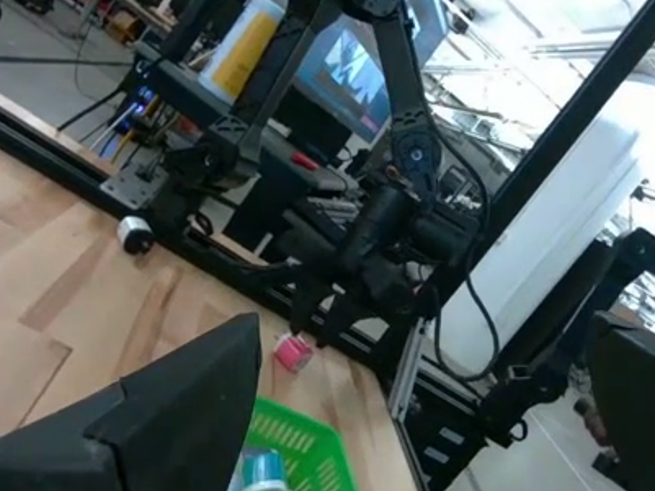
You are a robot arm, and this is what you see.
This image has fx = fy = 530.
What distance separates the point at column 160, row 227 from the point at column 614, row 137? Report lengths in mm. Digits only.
4206
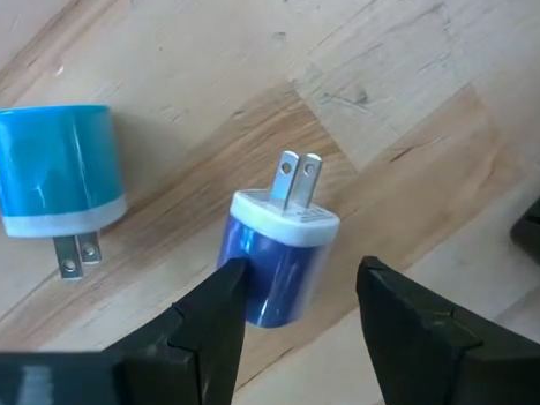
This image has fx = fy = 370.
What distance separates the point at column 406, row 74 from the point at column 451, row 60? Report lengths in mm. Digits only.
16
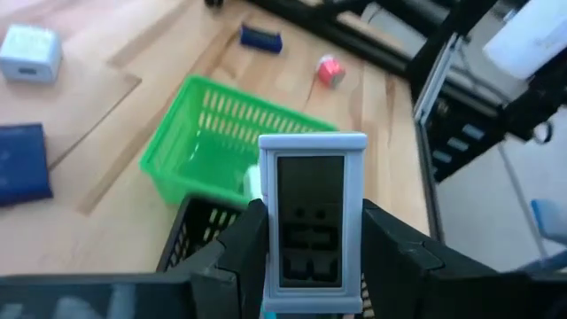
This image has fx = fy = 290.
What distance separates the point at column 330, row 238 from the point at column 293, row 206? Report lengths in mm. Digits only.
16
